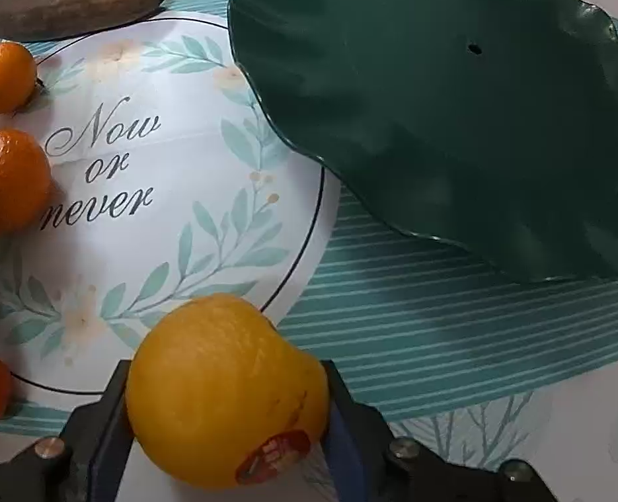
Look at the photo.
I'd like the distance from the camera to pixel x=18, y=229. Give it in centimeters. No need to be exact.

13 cm.

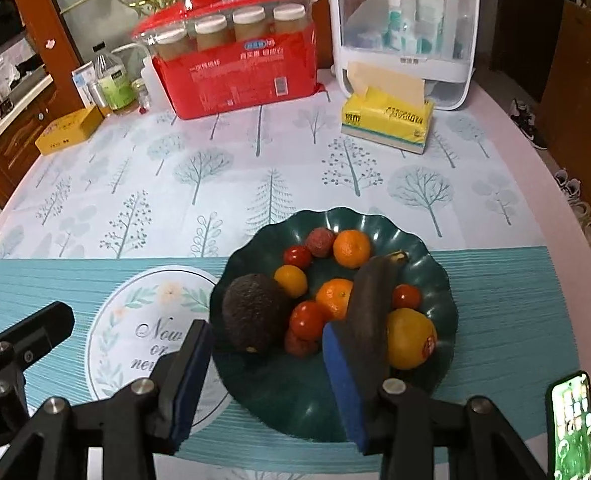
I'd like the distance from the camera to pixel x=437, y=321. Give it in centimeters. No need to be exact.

26 cm.

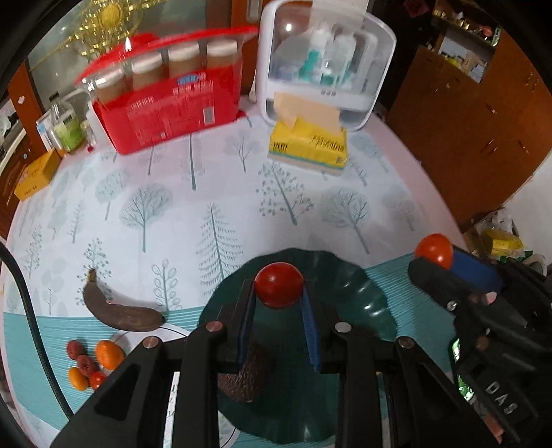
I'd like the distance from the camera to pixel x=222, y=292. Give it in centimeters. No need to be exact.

22 cm.

